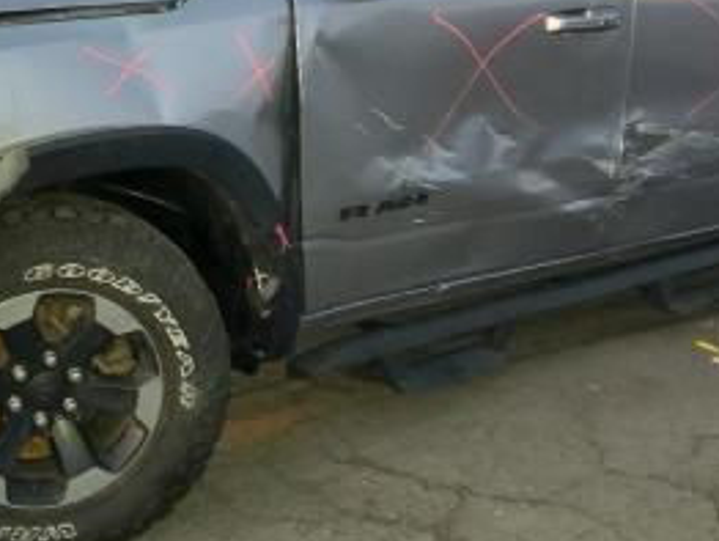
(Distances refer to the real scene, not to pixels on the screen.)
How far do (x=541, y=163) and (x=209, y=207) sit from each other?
41.6 inches

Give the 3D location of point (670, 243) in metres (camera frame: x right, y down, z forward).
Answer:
(0.98, -0.09, 4.52)

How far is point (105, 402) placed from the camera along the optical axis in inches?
128

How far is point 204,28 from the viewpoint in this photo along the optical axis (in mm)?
3165

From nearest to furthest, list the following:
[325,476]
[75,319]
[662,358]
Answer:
1. [75,319]
2. [325,476]
3. [662,358]

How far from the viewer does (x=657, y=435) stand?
13.7 ft

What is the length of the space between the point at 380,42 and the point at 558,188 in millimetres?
815

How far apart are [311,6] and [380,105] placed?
1.06ft

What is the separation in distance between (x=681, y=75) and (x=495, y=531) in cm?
152

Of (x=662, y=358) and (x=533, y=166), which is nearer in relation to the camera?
(x=533, y=166)

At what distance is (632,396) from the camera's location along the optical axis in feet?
14.5

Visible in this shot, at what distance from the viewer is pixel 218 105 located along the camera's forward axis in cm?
318

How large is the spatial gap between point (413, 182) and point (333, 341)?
1.69 ft

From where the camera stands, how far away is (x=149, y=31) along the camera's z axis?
308 centimetres

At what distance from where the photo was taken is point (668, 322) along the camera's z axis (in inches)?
200

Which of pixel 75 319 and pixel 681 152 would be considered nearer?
pixel 75 319

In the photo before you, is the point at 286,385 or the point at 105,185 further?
the point at 286,385

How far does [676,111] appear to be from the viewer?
13.9 feet

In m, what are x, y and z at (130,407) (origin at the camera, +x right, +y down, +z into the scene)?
(-0.53, 0.31, 3.27)

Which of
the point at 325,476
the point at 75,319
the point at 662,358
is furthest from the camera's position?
the point at 662,358

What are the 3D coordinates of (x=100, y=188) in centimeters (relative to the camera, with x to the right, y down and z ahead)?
(-61, -19, 328)

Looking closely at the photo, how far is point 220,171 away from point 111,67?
37 centimetres

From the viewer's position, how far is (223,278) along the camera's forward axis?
352cm
